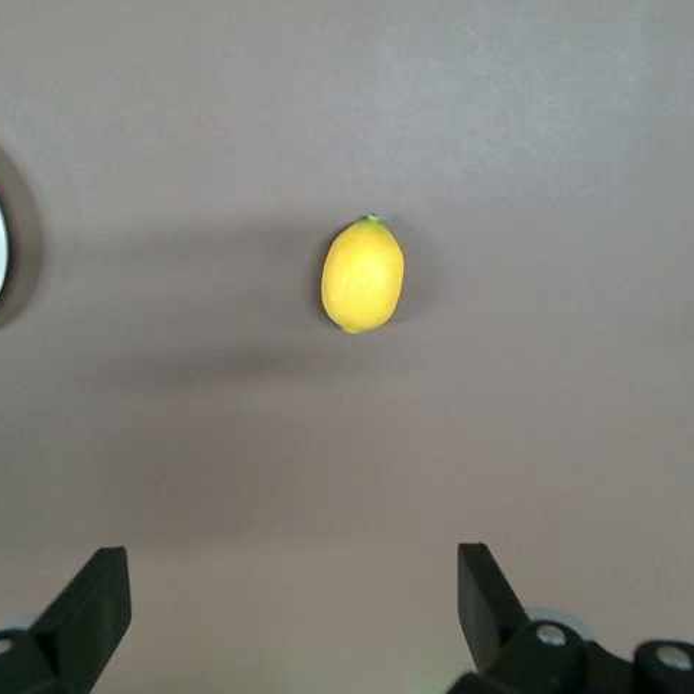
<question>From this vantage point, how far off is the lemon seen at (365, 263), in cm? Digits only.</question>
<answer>40.0</answer>
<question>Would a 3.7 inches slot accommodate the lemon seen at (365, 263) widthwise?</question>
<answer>yes</answer>
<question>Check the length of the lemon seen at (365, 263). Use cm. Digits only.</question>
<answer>9.0</answer>
